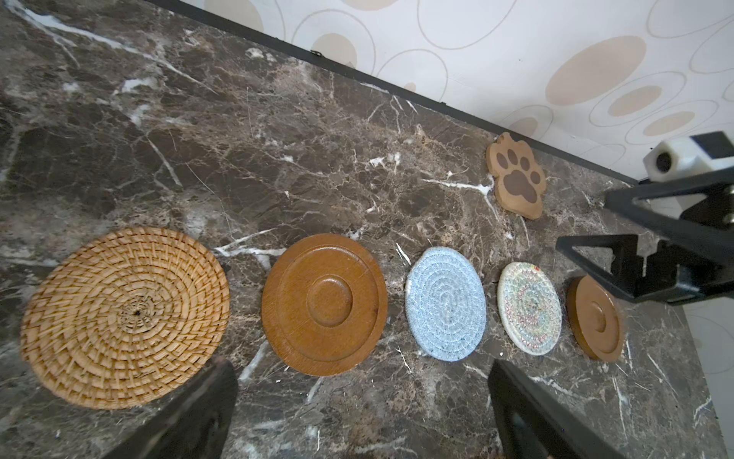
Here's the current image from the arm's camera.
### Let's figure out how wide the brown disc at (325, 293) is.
roughly 10.8 cm

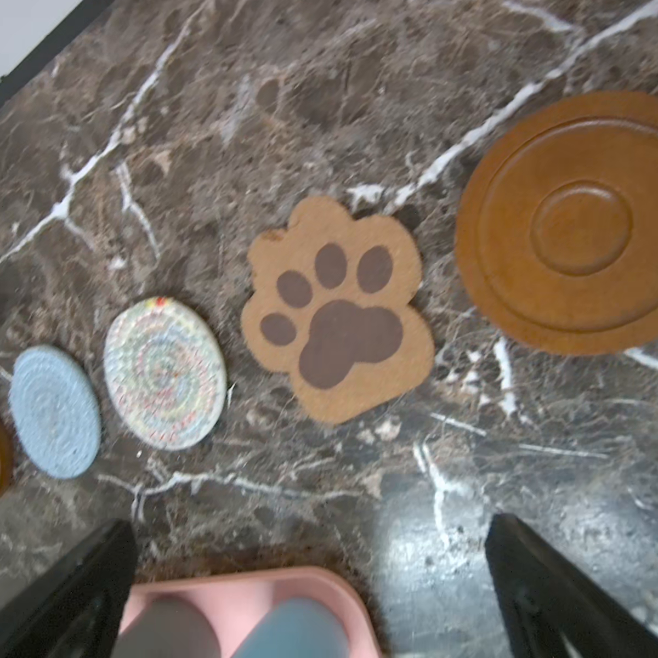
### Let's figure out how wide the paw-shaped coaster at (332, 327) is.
roughly 11.5 cm

